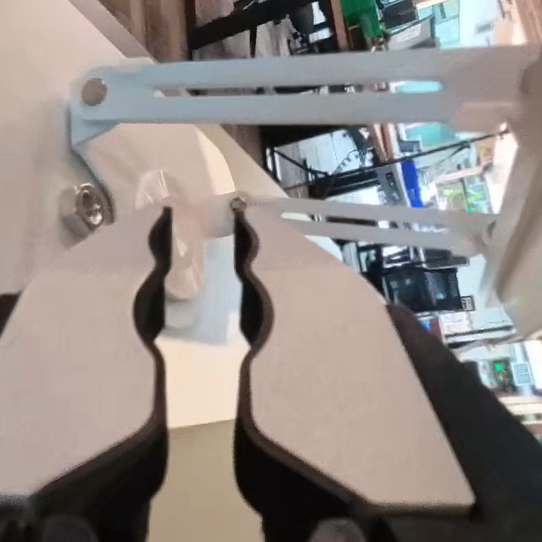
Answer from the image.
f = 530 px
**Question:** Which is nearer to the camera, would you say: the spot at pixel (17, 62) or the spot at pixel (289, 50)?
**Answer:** the spot at pixel (17, 62)

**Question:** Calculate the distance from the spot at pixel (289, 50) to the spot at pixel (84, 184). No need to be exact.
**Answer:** ~497 cm

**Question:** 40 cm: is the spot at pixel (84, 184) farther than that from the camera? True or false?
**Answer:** false

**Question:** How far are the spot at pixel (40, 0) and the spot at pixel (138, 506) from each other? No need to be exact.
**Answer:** ~18 cm

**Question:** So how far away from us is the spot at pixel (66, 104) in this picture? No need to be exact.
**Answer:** ~19 cm

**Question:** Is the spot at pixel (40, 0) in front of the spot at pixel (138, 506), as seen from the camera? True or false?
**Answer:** false

